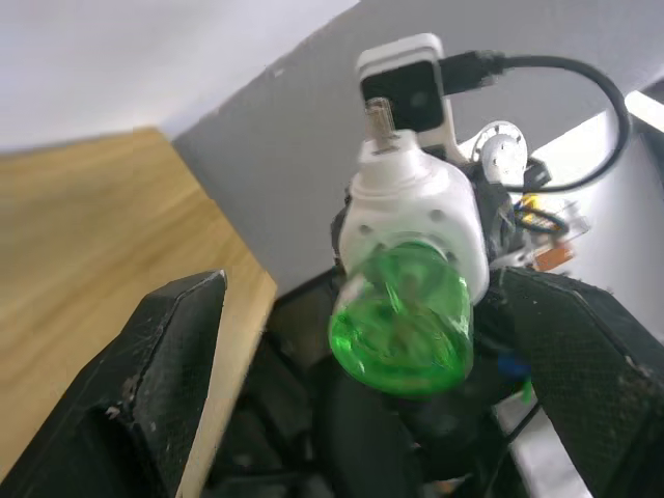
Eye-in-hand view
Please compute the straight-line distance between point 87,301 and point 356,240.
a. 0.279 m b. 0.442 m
a
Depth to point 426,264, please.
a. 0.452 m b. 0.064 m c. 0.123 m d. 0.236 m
c
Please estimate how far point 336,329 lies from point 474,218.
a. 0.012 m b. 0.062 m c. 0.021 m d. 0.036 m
b
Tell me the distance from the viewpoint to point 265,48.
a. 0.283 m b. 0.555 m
b
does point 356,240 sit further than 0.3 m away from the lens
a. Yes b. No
b
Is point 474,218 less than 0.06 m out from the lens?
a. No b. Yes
a
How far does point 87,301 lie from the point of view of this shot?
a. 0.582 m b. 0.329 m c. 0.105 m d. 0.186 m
b
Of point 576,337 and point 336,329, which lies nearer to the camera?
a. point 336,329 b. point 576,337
b
